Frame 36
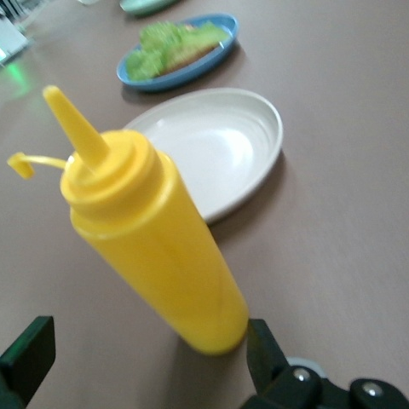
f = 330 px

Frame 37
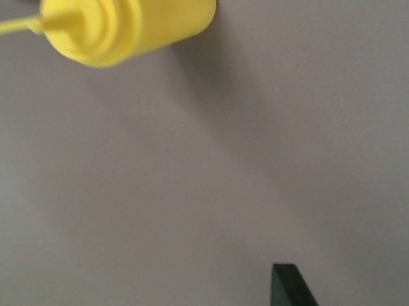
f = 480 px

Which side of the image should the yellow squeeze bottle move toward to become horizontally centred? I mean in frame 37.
right

